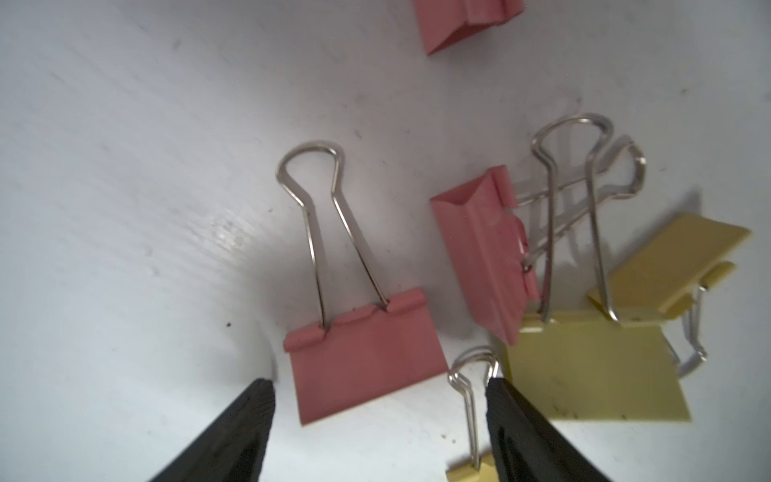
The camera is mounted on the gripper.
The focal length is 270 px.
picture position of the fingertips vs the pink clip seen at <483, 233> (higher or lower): lower
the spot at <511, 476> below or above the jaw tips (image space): below
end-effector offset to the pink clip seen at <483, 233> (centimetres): 3.0 to the right, 5.2 up and 1.0 forward
